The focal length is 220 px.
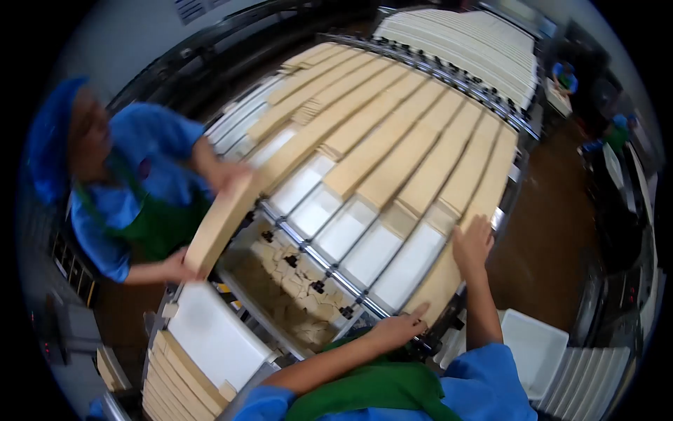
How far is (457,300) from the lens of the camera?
48.1 centimetres

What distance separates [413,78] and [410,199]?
0.55 metres

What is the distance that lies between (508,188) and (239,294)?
1.23 m

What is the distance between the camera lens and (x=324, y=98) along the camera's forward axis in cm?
69.4

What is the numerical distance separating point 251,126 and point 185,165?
1.006 ft

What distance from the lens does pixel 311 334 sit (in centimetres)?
88.7

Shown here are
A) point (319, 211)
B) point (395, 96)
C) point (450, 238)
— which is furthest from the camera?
point (395, 96)

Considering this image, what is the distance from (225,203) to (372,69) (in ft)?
2.50

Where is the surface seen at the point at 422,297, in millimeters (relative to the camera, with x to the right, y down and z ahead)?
(182, 179, 450)

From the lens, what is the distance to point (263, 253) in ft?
3.27

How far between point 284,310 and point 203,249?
0.55 metres

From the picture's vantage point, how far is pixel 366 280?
521 millimetres

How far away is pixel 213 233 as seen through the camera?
46.3cm

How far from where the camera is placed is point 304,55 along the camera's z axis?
32.18 inches

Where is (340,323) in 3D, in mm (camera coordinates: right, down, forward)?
(-14, 487, 923)

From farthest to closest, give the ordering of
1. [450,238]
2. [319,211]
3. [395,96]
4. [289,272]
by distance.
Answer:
[289,272], [395,96], [319,211], [450,238]

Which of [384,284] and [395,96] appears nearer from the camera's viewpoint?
[384,284]

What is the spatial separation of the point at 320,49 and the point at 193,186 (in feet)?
2.80

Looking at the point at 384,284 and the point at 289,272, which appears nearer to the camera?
the point at 384,284

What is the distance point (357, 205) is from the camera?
58.4 centimetres

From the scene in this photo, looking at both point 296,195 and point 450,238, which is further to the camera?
point 296,195

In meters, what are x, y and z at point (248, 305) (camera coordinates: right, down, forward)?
(-0.436, 0.393, 0.857)

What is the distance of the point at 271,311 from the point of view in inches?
36.31
